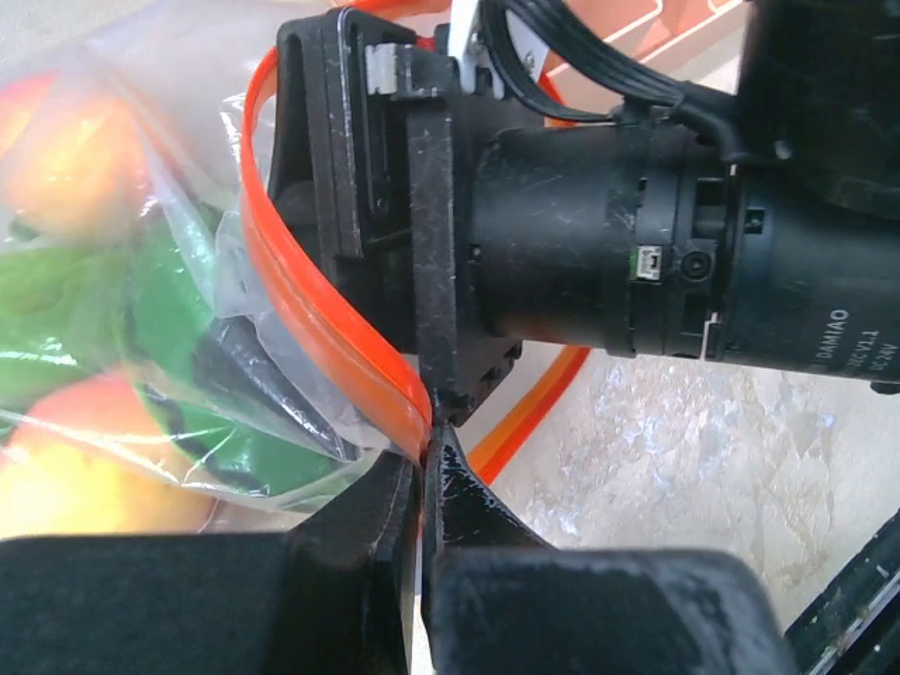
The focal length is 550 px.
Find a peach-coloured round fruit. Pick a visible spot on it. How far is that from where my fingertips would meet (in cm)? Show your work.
Where the fingertips would meet: at (426, 434), depth ≈ 14.8 cm
Peach-coloured round fruit: at (76, 179), depth ≈ 25.7 cm
Forward = object depth - fingertip depth = 25.7 - 14.8 = 10.9 cm
Right of the fingertips ≈ -17.3 cm
Down from the fingertips ≈ -10.2 cm
Straight-line distance = √(forward² + right² + down²) = √(10.9² + (-17.3)² + (-10.2)²) = 22.9 cm
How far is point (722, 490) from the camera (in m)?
0.288
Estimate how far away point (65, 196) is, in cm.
25.5
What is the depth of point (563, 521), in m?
0.271
